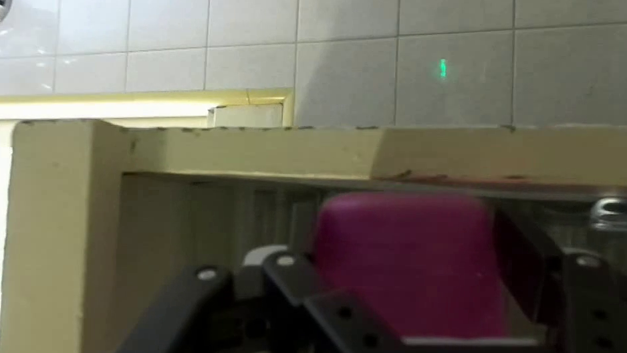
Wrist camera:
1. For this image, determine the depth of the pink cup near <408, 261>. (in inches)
5.7 in
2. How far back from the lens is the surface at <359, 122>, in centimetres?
50.3 cm
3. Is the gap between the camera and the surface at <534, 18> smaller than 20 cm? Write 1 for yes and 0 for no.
0
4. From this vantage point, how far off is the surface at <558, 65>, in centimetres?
45.0 cm
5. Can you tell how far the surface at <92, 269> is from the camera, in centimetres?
21.9 cm
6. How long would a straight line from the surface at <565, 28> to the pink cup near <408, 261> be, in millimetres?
398 mm
